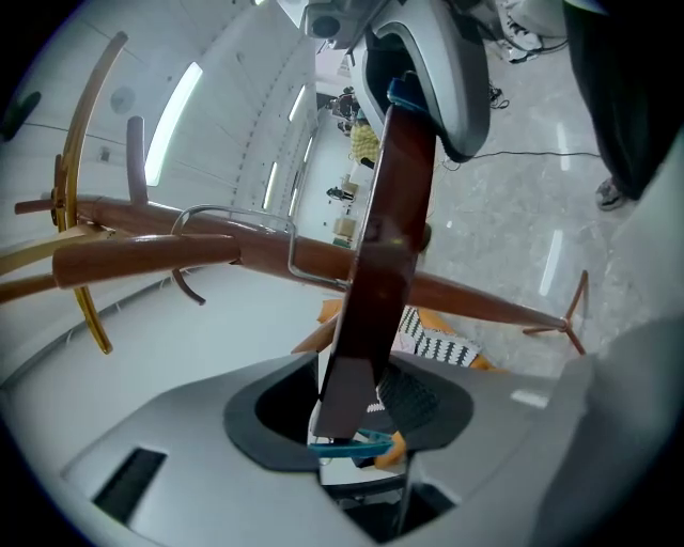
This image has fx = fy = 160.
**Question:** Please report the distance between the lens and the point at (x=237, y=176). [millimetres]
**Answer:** It's roughly 2493 millimetres from the lens.

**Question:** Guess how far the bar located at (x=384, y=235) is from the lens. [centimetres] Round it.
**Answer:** The depth is 8 centimetres.

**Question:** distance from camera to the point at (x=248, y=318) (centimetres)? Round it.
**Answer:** I'd say 142 centimetres.

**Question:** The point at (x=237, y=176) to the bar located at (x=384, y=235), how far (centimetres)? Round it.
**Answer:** The distance is about 368 centimetres.

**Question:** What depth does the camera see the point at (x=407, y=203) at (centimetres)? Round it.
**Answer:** About 8 centimetres from the camera.

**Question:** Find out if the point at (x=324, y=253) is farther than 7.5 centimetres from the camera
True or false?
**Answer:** true

